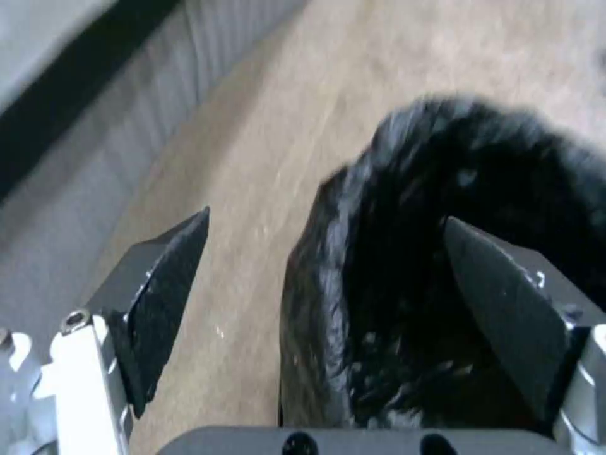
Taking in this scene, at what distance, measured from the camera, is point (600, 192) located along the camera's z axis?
0.701 feet

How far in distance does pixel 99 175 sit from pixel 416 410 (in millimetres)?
471

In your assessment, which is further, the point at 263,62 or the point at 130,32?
the point at 263,62

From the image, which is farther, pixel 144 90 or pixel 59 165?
pixel 144 90

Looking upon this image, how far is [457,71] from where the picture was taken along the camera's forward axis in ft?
2.35

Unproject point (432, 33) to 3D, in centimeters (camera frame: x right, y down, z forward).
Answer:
(33.1, -36.9, 77.4)

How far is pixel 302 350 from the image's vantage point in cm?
17.7

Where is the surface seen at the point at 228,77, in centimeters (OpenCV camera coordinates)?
(-15.4, -23.2, 63.4)

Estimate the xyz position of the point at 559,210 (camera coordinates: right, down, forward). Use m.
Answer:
(0.197, -0.009, 0.231)

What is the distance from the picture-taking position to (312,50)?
704 millimetres

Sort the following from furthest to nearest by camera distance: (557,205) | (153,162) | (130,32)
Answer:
1. (153,162)
2. (130,32)
3. (557,205)

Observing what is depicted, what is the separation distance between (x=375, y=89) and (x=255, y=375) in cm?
50.2

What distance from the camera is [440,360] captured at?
38.4 centimetres

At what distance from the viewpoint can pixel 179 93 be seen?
501 mm

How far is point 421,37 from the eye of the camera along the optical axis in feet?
2.50

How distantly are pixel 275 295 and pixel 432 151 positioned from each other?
0.28 m

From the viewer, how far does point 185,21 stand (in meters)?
0.46

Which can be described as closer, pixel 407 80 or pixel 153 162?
pixel 153 162

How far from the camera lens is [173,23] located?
0.43 metres

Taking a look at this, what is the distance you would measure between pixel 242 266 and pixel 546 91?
766 millimetres

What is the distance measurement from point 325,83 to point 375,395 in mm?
477

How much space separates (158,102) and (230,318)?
261 millimetres

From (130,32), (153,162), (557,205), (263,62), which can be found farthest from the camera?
(263,62)
